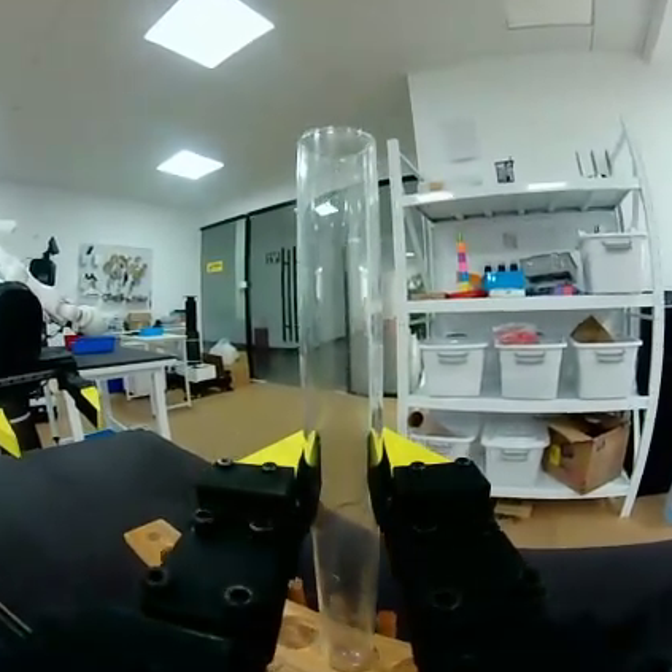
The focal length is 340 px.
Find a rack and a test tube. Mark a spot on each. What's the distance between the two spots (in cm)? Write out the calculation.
Rack: pixel (552, 210), depth: about 150.1 cm
Test tube: pixel (336, 162), depth: about 9.8 cm
Difference in the image plane: about 114.6 cm
Depth difference = 150.1 - 9.8 = 140.3 cm
Distance = sqrt(difference in the image plane^2 + depth difference^2) = sqrt(114.6^2 + 140.3^2) = 181.2 cm
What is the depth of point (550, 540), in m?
0.97
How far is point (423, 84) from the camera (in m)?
1.84
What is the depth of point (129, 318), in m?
3.94
